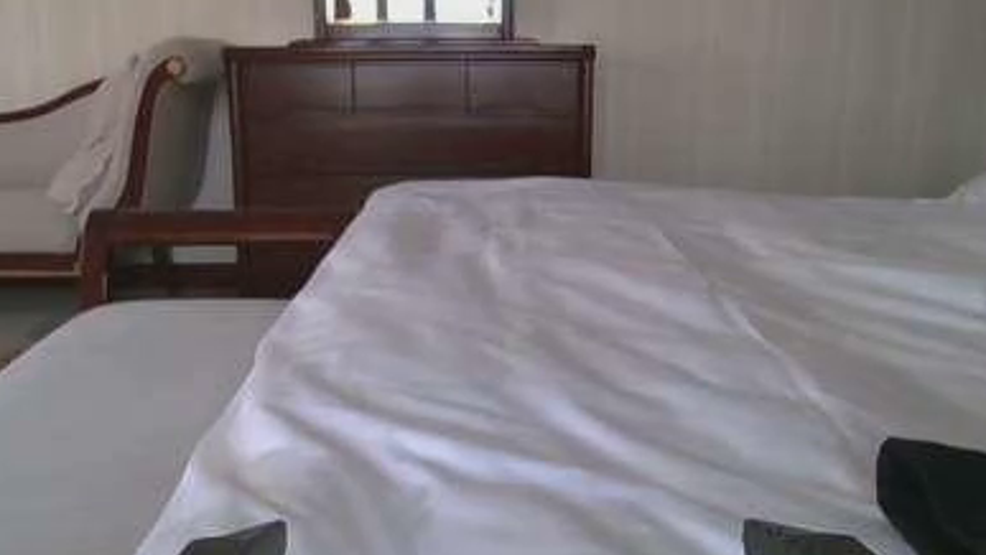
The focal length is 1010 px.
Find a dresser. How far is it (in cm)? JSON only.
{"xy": [337, 120], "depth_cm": 319.6}
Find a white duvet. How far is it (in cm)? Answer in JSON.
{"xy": [523, 411], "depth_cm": 67.2}
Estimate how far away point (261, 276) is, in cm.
332.5
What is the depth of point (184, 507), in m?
0.52
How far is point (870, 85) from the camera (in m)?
3.65
